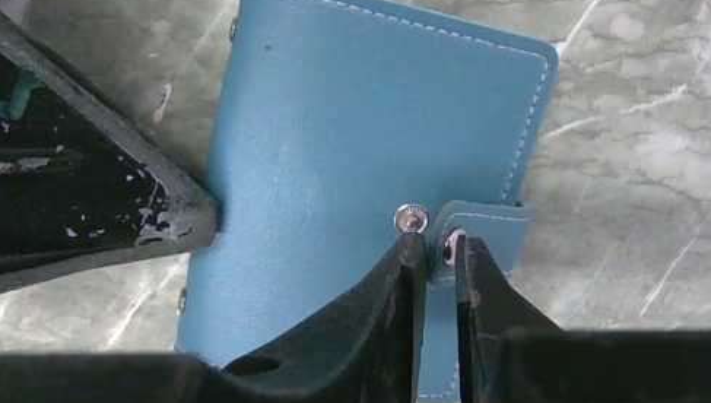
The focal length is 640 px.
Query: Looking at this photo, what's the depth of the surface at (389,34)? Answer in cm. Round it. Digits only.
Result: 15
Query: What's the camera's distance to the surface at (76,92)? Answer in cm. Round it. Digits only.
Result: 13
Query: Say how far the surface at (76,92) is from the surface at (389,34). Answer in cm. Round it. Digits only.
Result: 7
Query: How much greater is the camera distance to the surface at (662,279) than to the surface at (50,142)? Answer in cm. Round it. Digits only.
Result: 6
